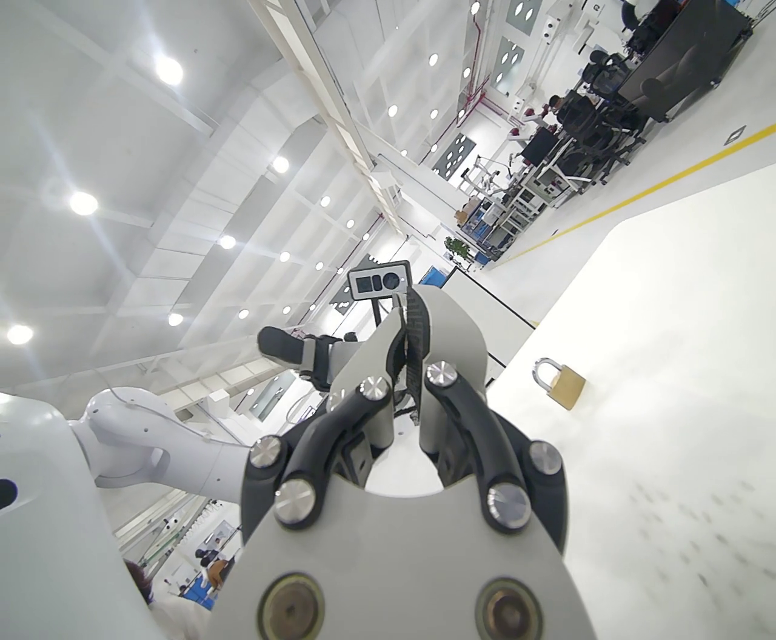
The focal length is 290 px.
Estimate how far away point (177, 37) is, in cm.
217.7
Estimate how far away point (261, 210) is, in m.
4.18
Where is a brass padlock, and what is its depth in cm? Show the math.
Location: (564, 390)
Edges: (547, 394), (567, 366)
Size in the image = √((567 − 547)² + (394 − 366)²) = 34 px
True size ≈ 4.3 cm
Depth = focal length × true size / size in the image = 290 × 4.3 / 34 = 36.7 cm
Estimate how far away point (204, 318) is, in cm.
463.9
